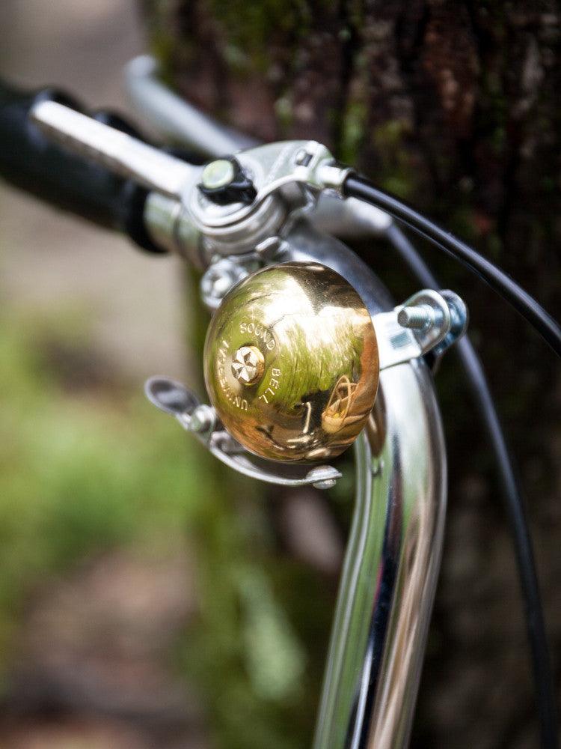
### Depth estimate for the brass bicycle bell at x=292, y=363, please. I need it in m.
I'd estimate 0.299 m.

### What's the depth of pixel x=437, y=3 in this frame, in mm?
Its depth is about 387 mm.

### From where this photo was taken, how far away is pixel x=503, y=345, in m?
I'd estimate 0.446 m.

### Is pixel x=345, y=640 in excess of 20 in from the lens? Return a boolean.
False

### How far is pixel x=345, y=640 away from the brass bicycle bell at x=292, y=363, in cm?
I'd say 9.6 cm.

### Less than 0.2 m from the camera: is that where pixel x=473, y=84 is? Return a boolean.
False

